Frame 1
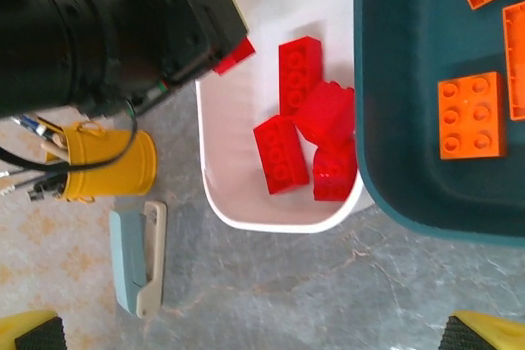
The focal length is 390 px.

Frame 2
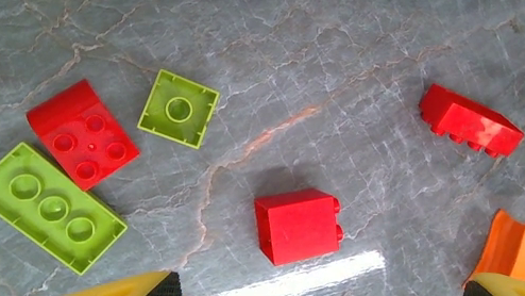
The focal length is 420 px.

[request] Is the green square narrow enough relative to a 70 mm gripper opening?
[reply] Yes.
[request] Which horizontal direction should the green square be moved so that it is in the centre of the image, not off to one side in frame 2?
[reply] right
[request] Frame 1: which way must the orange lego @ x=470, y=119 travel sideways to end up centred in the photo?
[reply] left
